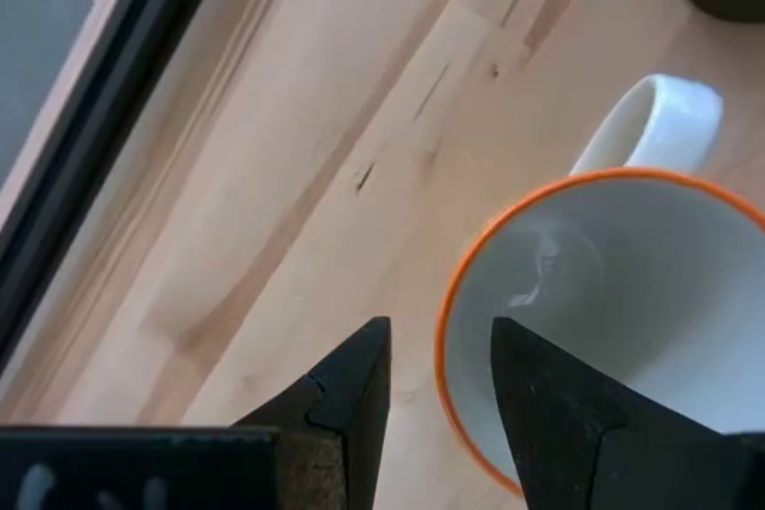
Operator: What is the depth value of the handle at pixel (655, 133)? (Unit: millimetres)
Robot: Around 111 mm.
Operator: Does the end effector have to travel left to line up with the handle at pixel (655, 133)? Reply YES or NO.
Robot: NO.
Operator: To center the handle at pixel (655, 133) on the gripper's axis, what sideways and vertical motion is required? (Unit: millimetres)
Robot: 51 mm right; 46 mm up.
